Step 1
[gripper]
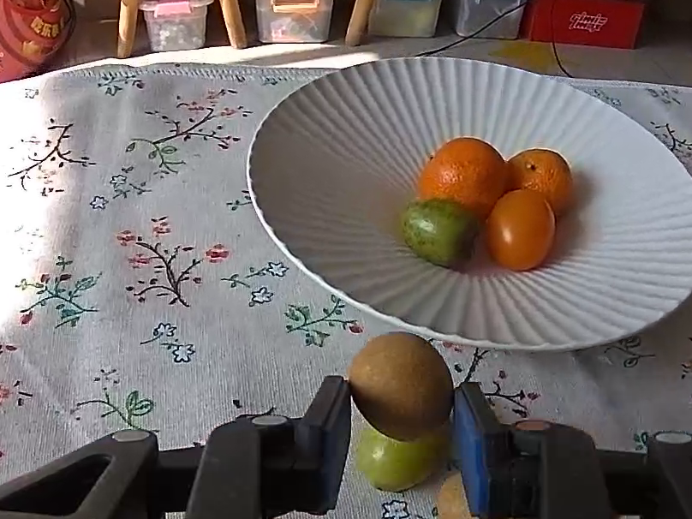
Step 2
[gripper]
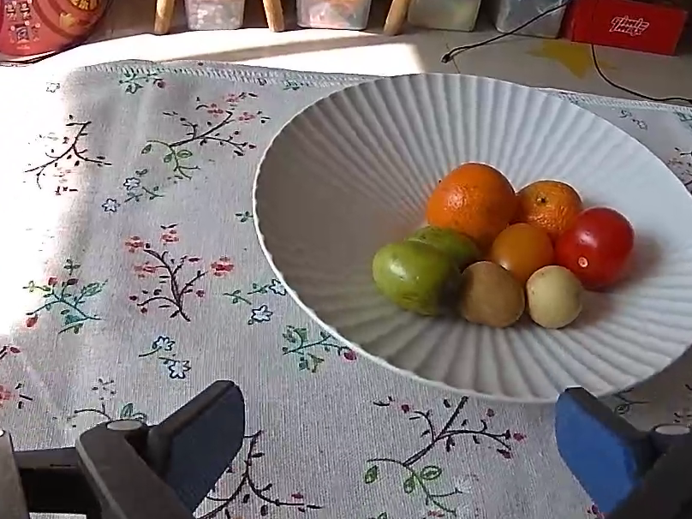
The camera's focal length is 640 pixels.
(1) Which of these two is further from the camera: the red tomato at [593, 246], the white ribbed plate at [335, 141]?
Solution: The white ribbed plate.
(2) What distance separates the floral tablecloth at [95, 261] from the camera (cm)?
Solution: 27.1cm.
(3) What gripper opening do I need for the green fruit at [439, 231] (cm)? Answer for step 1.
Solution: 3.2cm.
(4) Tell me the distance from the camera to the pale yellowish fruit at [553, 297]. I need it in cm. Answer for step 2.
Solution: 24.5cm.
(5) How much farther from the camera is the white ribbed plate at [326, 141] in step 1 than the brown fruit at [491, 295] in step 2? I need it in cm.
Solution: 5.7cm.
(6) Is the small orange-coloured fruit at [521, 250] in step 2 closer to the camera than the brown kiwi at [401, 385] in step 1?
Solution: Nope.
